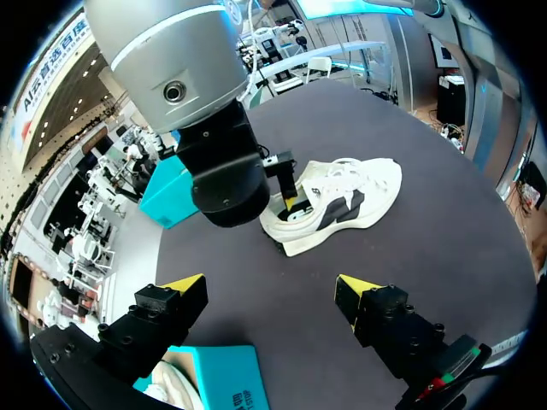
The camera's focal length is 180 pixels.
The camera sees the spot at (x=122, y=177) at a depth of 162.6 inches.
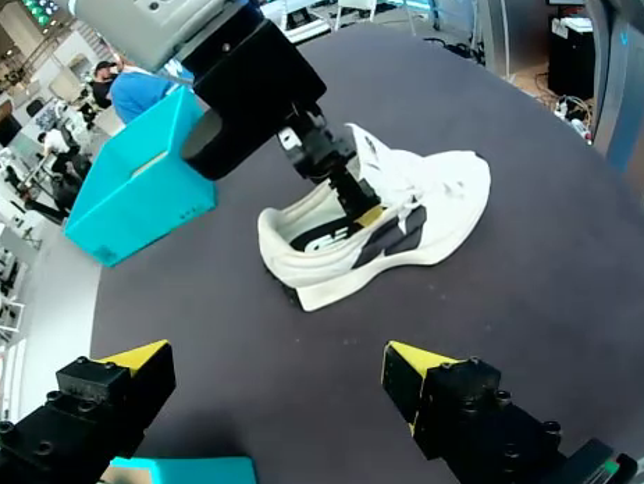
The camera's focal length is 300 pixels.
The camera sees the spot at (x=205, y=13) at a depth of 4.1 inches.
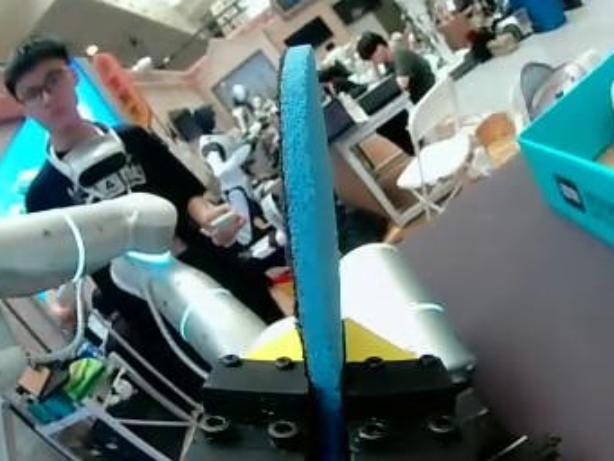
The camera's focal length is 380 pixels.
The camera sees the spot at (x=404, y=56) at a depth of 99.8 inches.
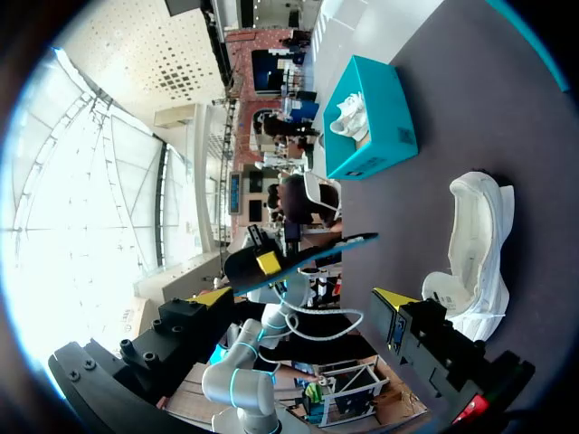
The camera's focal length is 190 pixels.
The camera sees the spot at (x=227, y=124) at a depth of 252.8 inches.
